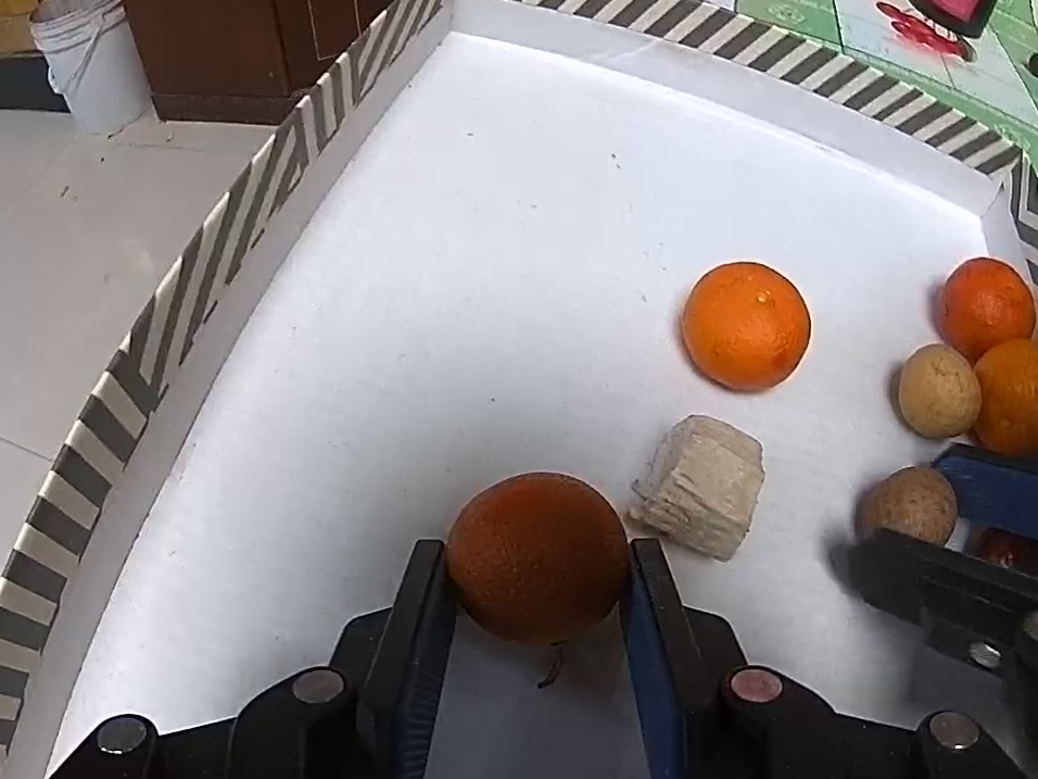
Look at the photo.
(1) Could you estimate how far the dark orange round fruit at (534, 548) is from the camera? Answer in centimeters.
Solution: 10.3 centimeters
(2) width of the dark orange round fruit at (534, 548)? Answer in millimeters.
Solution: 29 millimeters
